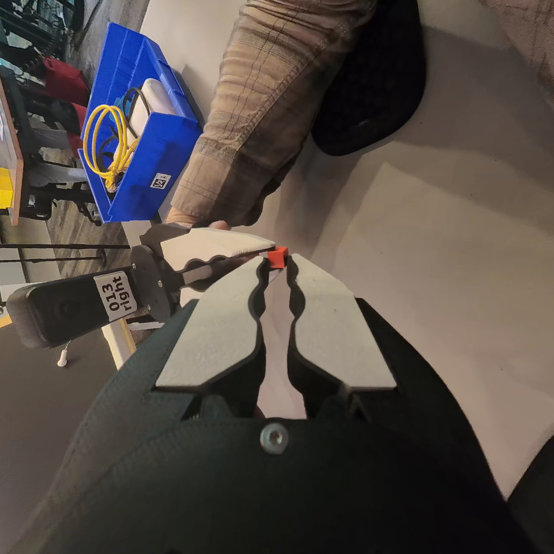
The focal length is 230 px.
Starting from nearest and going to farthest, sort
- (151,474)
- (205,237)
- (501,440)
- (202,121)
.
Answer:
(151,474) < (205,237) < (501,440) < (202,121)

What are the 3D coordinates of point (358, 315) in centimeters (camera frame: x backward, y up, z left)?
(-8.6, -1.4, -3.0)

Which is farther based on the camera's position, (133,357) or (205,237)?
(205,237)

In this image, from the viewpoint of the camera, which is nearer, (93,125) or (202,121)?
(202,121)

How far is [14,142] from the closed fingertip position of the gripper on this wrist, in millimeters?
2490

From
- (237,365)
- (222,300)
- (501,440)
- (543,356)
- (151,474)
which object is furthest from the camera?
(501,440)

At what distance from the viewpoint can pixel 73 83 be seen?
239.6 centimetres

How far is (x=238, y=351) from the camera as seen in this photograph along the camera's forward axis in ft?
0.24

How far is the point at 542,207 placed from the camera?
199mm

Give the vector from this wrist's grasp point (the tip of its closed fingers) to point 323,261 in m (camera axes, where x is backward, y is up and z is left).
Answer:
(-0.181, 0.011, -0.064)

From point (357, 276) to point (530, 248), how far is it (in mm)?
155

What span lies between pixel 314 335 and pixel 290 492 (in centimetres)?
4.2

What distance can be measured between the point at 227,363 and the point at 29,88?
12.084 ft

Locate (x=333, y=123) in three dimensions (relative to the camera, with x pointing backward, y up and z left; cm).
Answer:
(-28.0, 18.6, -6.8)

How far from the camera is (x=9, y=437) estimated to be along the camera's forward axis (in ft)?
1.03

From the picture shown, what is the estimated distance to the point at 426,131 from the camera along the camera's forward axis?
24.0cm

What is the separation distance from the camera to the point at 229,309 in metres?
0.09

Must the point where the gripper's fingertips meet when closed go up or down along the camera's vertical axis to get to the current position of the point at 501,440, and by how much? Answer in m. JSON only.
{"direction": "down", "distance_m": 0.173}

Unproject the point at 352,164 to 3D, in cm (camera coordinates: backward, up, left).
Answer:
(-28.7, 13.9, -9.3)

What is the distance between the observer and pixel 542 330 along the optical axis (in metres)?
0.21

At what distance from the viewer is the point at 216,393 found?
2.49 inches

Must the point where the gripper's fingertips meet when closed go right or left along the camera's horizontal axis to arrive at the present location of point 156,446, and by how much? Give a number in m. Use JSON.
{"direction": "left", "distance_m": 0.025}

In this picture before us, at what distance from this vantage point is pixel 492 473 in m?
0.24

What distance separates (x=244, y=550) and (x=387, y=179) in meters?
0.31

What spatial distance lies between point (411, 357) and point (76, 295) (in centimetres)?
21.9

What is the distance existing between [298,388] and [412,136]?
28.9 centimetres

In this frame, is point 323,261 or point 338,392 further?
point 323,261
